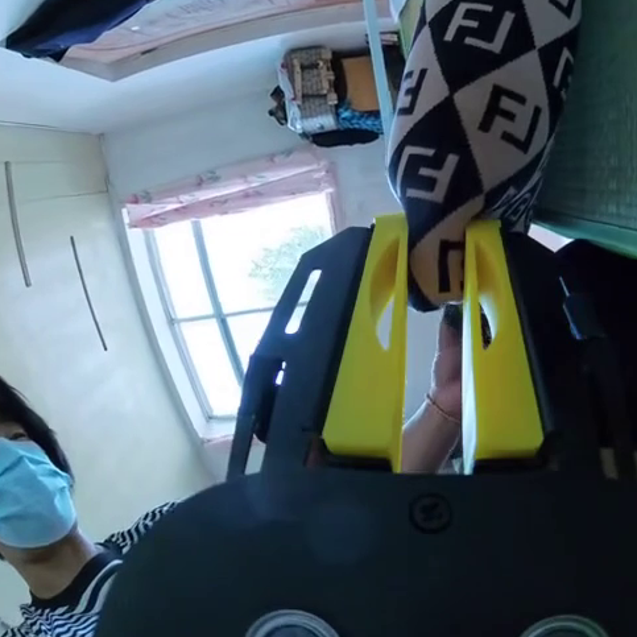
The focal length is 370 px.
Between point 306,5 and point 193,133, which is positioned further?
point 193,133

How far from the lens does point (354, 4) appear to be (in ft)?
6.655

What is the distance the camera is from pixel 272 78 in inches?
121.11

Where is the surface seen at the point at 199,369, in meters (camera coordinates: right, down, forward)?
(-1.740, 0.777, 5.495)

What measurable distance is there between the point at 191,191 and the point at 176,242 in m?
0.922

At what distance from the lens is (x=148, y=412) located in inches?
187.21

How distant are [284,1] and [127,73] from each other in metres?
1.459

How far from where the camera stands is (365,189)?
3.765 m

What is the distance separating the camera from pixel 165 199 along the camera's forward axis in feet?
13.490

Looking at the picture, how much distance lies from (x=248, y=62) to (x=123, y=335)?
345.6 centimetres

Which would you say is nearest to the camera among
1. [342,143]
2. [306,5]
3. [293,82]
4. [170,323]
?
[306,5]

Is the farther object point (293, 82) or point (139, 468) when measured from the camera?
point (139, 468)

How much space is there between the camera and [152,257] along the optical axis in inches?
190.85

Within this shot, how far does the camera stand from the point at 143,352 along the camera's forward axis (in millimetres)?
4846

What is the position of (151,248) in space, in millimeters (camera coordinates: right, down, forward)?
(-2262, -804, 4794)

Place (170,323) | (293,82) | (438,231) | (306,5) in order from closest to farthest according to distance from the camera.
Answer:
(438,231) → (306,5) → (293,82) → (170,323)

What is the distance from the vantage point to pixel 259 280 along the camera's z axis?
4.748 m

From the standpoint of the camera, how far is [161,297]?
506.7 centimetres

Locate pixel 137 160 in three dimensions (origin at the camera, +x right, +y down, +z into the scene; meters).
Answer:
(-2.236, -1.676, 3.984)

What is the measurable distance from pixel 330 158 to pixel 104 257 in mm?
2958

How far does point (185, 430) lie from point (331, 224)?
371.2 cm

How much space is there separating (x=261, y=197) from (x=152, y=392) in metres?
2.959

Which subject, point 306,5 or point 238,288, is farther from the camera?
point 238,288
